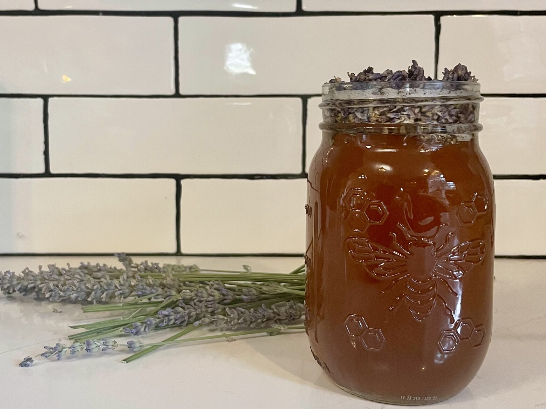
(1) Measure the glass mason jar at pixel [400, 239] for me, longest side. Use centimeters. Round it.
Solution: 14 centimeters
(2) Check whether the width of the glass mason jar at pixel [400, 239] is under 4 centimeters. Reply YES or NO.
Solution: NO
(3) real length of the threaded jar neck in centimeters? Round it.
Solution: 7 centimeters
